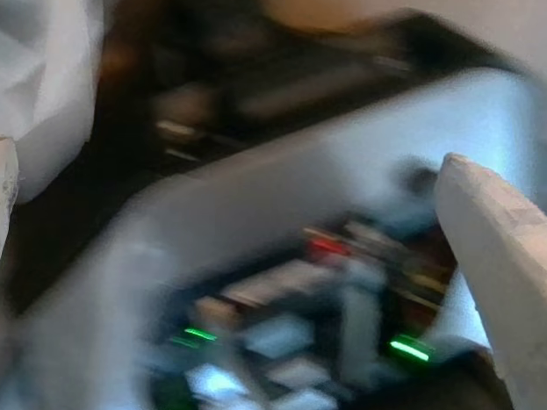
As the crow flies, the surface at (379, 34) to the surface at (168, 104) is 15 cm.
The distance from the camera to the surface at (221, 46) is 43 cm.
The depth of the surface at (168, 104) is 37 cm.
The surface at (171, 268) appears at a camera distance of 37 cm.
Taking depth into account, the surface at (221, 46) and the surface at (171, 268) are 17 cm apart.
